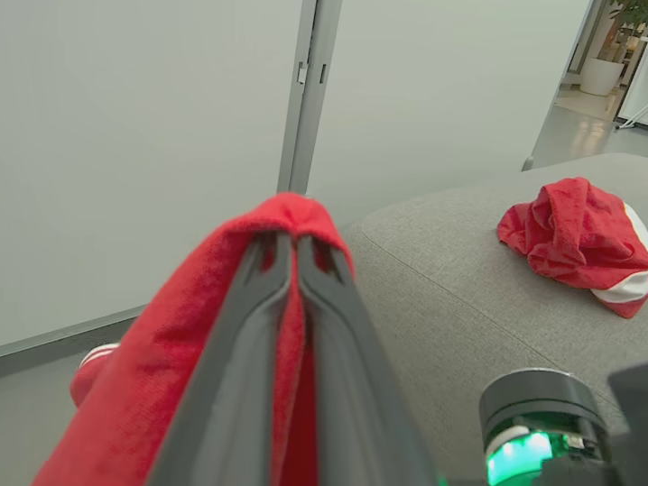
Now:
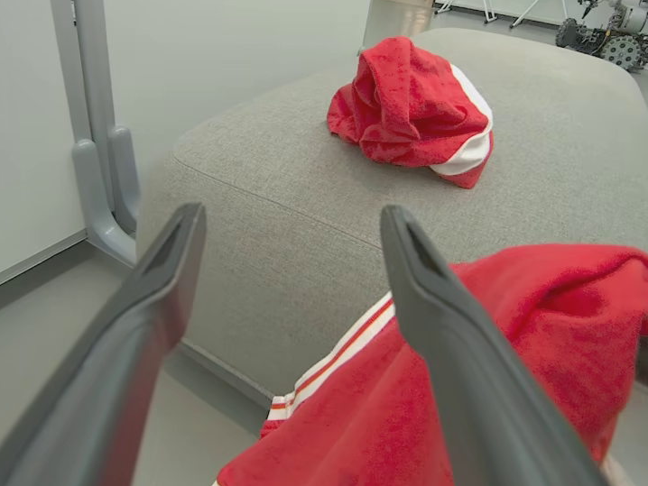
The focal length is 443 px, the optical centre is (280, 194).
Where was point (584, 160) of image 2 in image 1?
out of view
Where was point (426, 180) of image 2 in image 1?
[586, 302]
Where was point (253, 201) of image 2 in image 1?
[425, 283]
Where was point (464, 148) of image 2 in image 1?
[627, 281]
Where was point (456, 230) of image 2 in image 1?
[608, 351]
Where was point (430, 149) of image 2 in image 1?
[593, 275]
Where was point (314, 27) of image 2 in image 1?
[486, 134]
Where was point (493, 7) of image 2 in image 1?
out of view
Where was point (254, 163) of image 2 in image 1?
[429, 253]
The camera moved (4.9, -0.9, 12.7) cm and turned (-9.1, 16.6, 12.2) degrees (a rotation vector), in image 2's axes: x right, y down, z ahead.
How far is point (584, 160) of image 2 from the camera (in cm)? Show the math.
Match in image 1: out of view, so can't triangulate
Depth ≈ 47.5 cm
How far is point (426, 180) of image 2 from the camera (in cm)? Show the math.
Match in image 1: (586, 302)
Lens distortion: small
Without the rotation = (586, 302) rotated by (9.1, -16.6, -12.2) degrees = (428, 176)
Disparity in y = 176 − 180 = -4 px, too small to triangulate
Depth ≈ 40.9 cm
